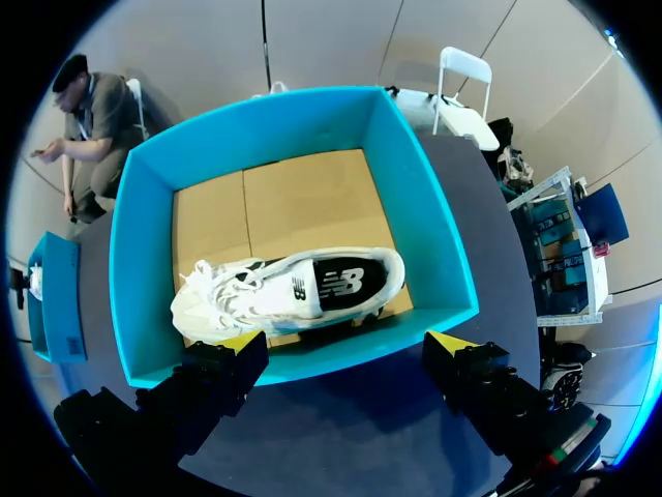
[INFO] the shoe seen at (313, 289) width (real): 0.070 meters.
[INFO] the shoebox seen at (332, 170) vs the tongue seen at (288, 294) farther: The shoebox.
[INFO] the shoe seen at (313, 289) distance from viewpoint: 0.187 meters.
